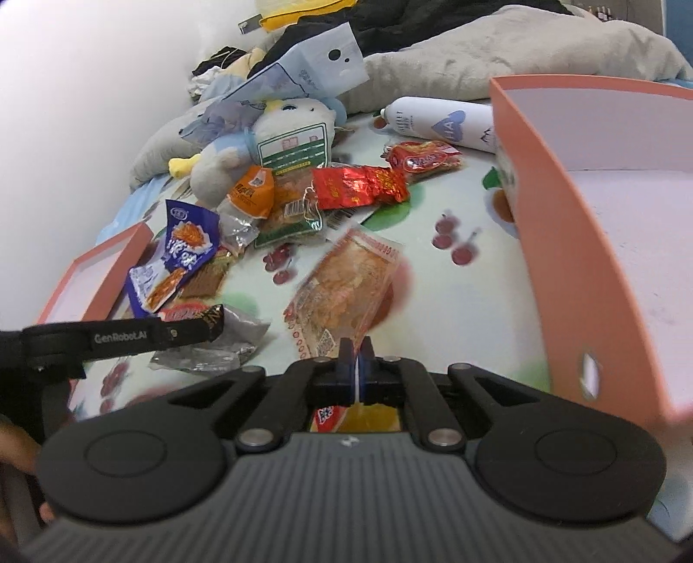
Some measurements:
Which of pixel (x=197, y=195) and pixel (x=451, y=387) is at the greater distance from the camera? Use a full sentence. Of the pair pixel (x=197, y=195) and pixel (x=451, y=387), the one farther out is pixel (x=197, y=195).
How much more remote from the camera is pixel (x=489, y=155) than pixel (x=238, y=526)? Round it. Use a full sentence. Measured from the camera, pixel (x=489, y=155) sits behind pixel (x=238, y=526) by 32 cm.
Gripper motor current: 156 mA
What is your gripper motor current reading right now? My gripper motor current is 156 mA.
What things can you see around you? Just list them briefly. Wrappers and packets, a soft toy, a white cylindrical container, salmon-coloured boxes, rumpled fabric.
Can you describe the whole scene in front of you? I see a surface with a fruit print, scattered with crinkly wrappers and packets, with my black gripper at the bottom of the view. A large box with salmon-coloured sides stands on the right, and a soft toy sits among the packets towards the back. Behind everything there is rumpled bedding or fabric beside a pale wall.
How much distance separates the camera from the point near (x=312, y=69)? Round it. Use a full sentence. Seen from the camera, the point near (x=312, y=69) lies at a depth of 38 cm.
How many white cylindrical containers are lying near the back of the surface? There is one white cylindrical container.
